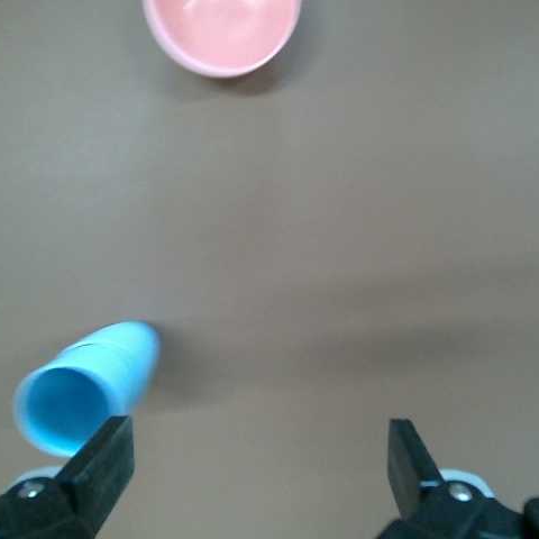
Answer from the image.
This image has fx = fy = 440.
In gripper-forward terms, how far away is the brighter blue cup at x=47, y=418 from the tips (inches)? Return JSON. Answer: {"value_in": 7.0}
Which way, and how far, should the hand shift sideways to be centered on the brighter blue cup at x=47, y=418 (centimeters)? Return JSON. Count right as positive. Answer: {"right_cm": -18.6}
